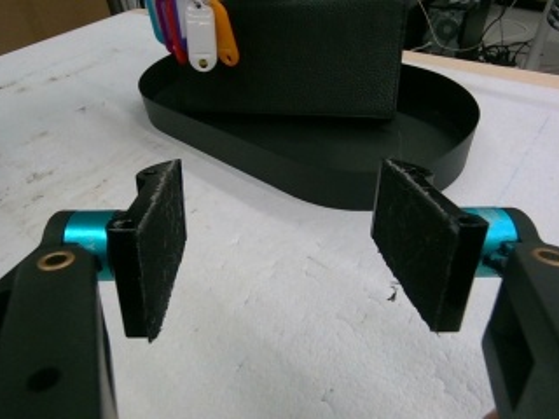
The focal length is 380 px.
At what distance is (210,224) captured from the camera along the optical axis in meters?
0.235

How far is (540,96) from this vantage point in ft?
1.064

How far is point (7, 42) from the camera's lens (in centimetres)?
116.1

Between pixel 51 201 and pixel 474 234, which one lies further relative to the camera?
pixel 51 201

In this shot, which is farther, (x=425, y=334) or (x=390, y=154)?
(x=390, y=154)

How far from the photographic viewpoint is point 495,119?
0.302m

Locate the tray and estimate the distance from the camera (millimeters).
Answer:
(441, 131), 295 millimeters

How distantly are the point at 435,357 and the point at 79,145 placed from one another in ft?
1.019

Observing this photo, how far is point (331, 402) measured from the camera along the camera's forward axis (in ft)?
0.502

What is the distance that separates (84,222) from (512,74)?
39.8cm

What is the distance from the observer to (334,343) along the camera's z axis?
0.564 ft

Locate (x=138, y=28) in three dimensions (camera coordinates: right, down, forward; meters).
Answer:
(-0.223, -0.286, 0.582)

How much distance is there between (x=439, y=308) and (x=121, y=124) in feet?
1.088

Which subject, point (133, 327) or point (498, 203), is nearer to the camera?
point (133, 327)

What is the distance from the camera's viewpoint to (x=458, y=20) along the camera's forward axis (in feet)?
5.440

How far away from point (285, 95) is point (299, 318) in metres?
0.193

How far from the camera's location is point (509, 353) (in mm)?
74

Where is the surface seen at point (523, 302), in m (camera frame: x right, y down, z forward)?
(0.042, 0.016, 0.069)
